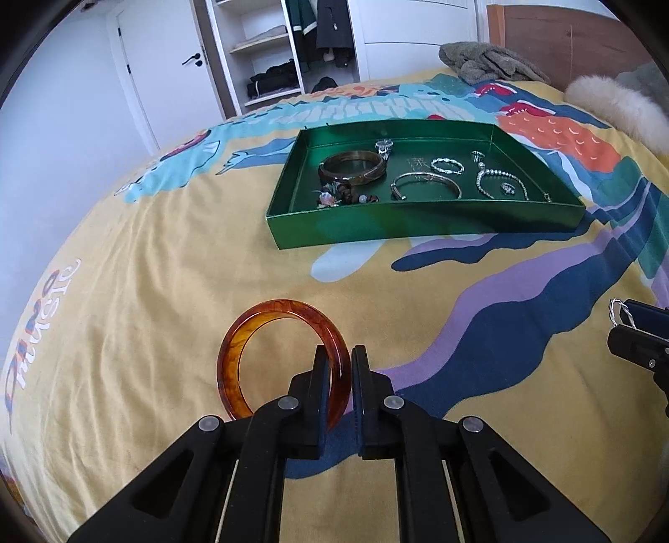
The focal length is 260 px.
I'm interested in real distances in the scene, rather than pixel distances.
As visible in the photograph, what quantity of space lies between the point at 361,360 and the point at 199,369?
4.65 inches

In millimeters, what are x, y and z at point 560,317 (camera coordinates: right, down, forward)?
(154, 23, 130)

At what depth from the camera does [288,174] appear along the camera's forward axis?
242 mm

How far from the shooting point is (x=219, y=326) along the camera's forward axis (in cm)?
17.0

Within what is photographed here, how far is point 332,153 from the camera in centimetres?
31.3

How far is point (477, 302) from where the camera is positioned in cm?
14.6

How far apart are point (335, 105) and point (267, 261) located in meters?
0.514

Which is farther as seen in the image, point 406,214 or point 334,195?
point 334,195

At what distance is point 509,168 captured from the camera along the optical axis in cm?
25.2

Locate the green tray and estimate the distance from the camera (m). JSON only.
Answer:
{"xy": [422, 224], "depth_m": 0.184}

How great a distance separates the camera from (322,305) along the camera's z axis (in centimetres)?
16.7

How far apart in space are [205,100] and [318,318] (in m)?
2.029

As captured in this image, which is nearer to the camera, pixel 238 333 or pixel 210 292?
pixel 238 333

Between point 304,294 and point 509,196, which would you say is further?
point 509,196

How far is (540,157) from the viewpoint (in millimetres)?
233

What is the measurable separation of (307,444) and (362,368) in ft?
0.138

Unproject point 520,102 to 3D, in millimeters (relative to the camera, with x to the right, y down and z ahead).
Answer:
(413, -418, 368)

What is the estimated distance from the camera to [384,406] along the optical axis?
0.252 feet
